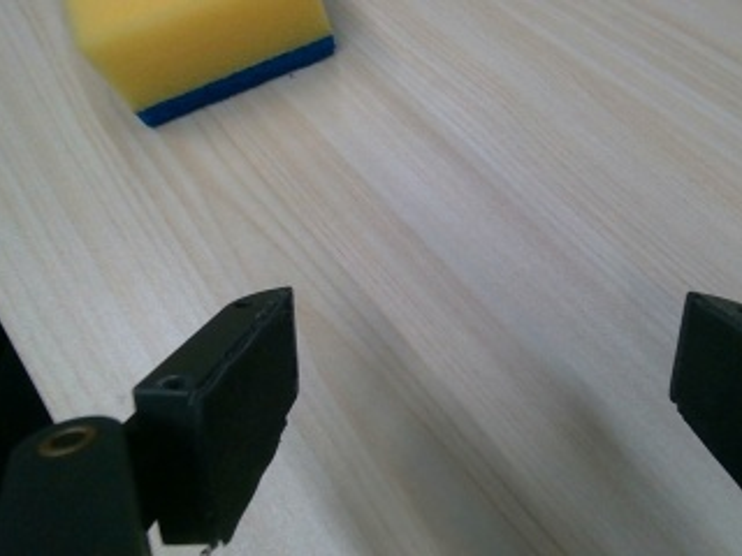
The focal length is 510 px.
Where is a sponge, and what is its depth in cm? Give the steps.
Pixel: (182, 52)
Opposite edges: (93, 63), (311, 63)
Span in the image = 311 - 93 = 218 px
True span: about 6.3 cm
Depth = focal length * true span / span in the image = 510 * 6.3 / 218 = 14.7 cm
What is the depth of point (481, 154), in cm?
15.7
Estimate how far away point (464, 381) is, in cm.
13.2
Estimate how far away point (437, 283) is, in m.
0.143
